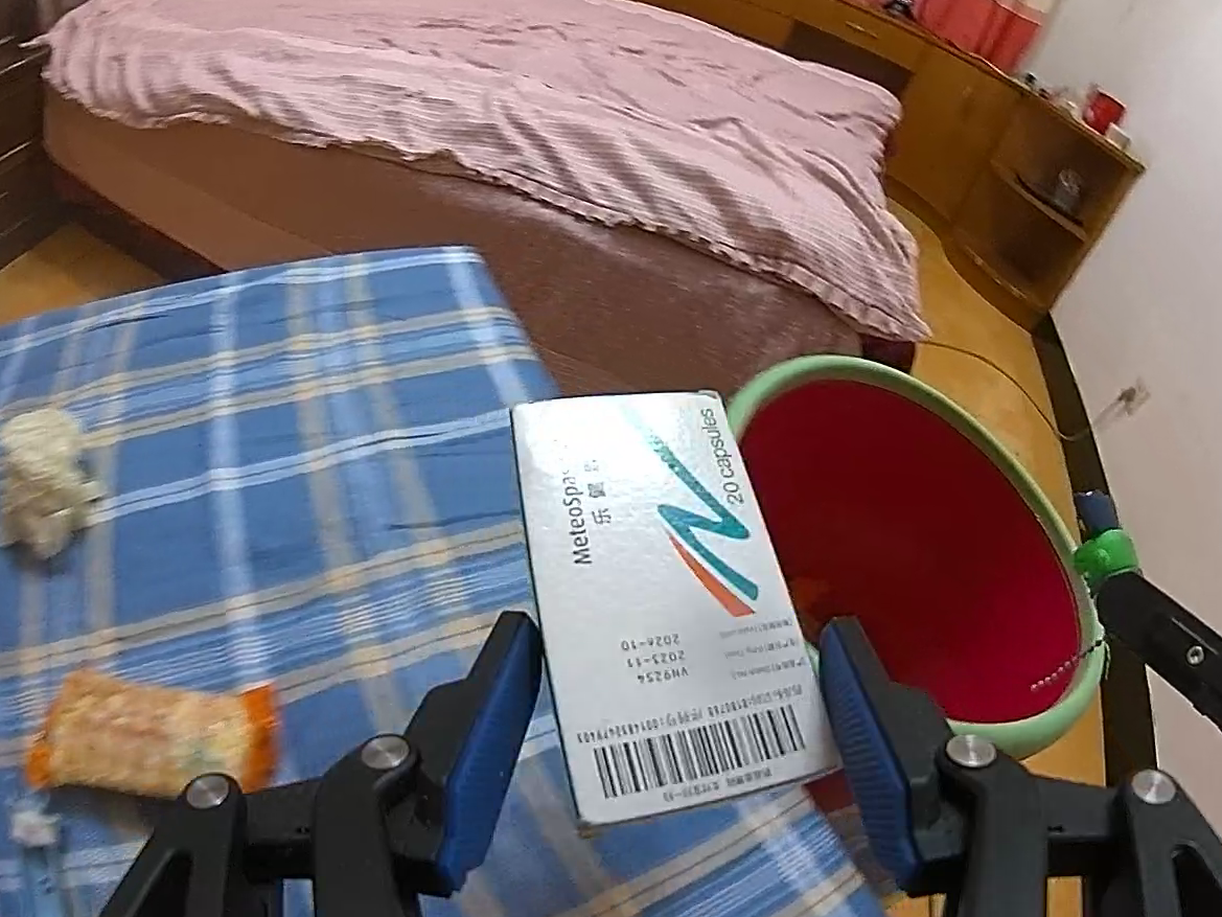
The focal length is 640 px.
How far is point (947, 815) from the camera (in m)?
0.068
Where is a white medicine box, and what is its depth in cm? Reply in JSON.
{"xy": [651, 566], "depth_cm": 12.0}
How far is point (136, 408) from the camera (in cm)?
23.3
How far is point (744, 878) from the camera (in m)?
0.193
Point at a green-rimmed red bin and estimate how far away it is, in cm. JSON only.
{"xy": [903, 526], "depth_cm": 44.6}
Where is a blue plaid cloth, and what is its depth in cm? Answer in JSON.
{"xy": [275, 398], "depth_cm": 26.9}
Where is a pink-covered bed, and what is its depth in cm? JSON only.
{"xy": [484, 76], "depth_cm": 81.5}
